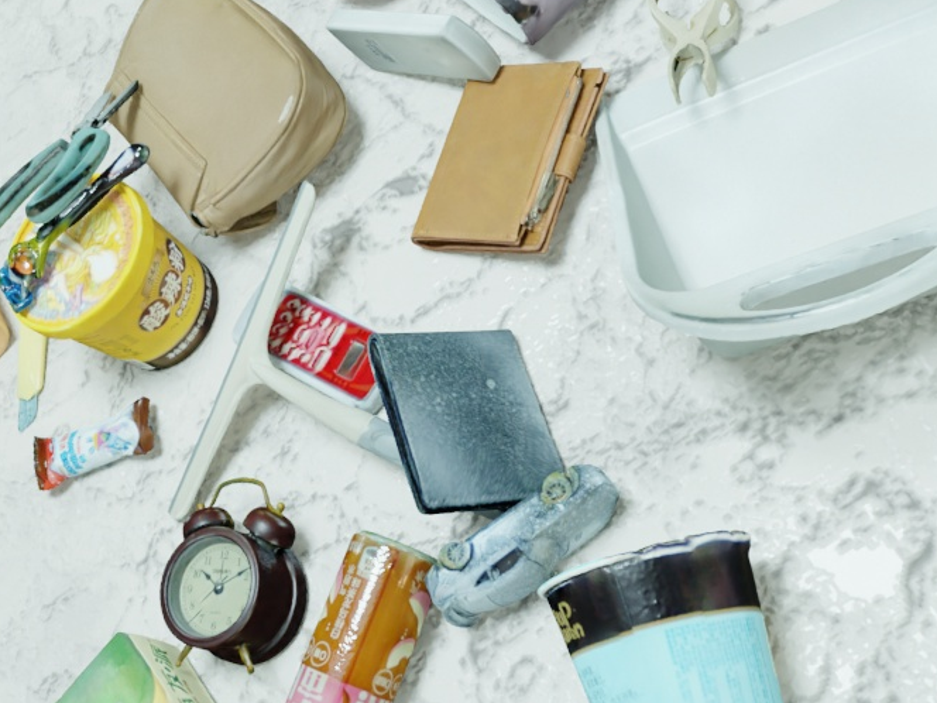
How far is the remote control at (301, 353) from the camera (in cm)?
87.1
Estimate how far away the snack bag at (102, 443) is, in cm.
93.6
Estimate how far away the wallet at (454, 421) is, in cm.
75.6
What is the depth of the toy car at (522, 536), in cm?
72.1
